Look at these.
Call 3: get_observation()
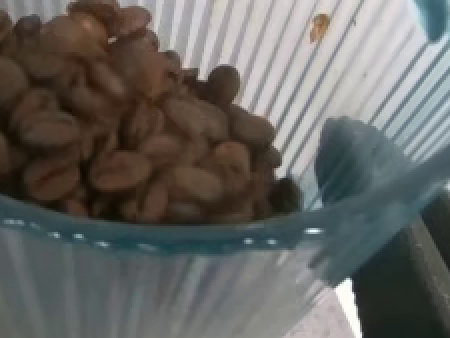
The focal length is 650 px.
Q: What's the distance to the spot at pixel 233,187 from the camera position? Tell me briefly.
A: I'd say 12.2 cm.
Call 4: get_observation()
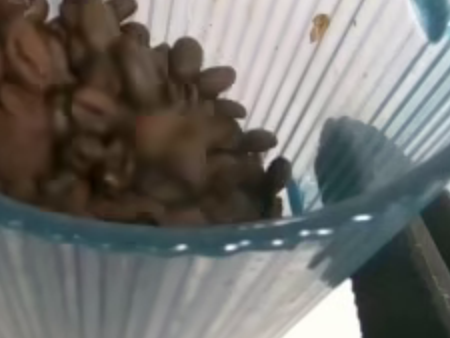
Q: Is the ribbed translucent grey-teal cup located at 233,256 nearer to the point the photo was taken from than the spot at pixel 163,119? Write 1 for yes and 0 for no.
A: 1
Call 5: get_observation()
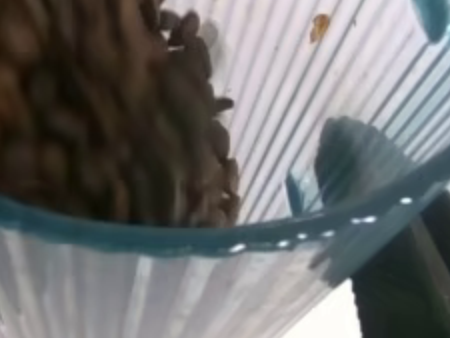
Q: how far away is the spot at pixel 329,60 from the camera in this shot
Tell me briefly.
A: 12.8 cm or so.
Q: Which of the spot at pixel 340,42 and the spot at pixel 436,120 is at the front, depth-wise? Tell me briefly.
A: The spot at pixel 436,120 sits closer.
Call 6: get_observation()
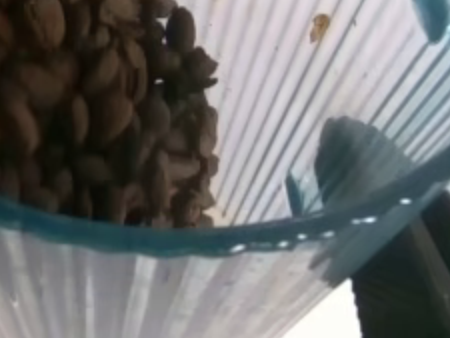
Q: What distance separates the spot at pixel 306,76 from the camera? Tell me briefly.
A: The depth is 13.2 cm.
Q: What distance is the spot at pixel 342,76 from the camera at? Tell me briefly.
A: The camera is 12.5 cm from the spot at pixel 342,76.
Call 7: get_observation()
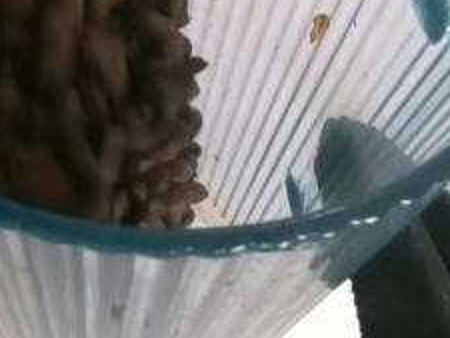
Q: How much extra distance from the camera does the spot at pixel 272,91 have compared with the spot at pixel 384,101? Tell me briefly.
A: Roughly 2.2 cm farther from the camera.
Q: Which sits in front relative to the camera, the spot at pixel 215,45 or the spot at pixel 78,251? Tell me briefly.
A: The spot at pixel 78,251, by the look of it.
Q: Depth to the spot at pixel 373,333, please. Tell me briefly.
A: About 10.7 cm.
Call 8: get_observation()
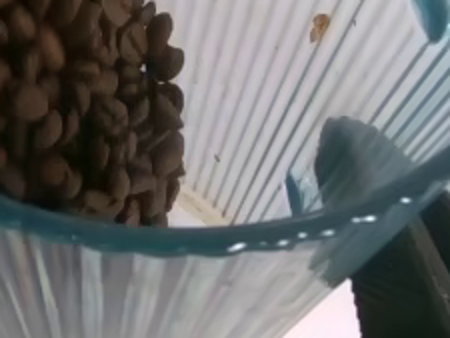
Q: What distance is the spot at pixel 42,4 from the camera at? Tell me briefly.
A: Estimated at 11.0 cm.
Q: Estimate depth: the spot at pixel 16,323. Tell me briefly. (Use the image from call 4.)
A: It's 8.5 cm away.
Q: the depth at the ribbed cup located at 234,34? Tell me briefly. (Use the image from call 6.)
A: I'd say 13.8 cm.
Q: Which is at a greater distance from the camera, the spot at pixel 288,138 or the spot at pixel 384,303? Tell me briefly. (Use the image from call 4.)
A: The spot at pixel 288,138 sits farther back.
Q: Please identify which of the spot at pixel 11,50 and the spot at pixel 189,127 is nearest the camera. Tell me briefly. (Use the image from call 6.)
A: Pretty sure it's the spot at pixel 11,50.
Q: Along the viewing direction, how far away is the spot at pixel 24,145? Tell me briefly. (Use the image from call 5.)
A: Approximately 10.2 cm.
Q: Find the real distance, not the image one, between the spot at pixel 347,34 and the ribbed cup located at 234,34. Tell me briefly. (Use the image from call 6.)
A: The distance is about 2.5 cm.
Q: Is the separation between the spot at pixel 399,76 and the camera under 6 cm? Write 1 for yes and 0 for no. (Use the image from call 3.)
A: 0
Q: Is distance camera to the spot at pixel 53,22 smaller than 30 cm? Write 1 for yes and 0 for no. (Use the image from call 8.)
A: 1
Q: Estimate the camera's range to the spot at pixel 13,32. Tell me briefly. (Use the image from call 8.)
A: Close to 10.6 cm.
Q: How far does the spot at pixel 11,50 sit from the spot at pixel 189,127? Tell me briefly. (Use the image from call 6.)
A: 3.7 cm or so.
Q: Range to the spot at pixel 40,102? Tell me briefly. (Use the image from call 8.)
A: The depth is 10.8 cm.
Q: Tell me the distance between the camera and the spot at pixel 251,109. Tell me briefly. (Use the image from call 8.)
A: The spot at pixel 251,109 sits about 14.5 cm away.
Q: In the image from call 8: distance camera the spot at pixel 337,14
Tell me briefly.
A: The camera is 12.5 cm from the spot at pixel 337,14.
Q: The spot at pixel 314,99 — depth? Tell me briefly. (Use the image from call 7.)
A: About 13.3 cm from the camera.
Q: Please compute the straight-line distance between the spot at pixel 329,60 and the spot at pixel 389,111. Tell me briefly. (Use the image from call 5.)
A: That's roughly 1.9 cm.
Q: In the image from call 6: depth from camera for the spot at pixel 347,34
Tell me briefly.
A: Close to 12.3 cm.
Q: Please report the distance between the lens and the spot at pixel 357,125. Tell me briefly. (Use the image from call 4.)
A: Depth: 12.4 cm.
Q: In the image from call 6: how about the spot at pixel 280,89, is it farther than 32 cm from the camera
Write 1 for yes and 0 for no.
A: 0
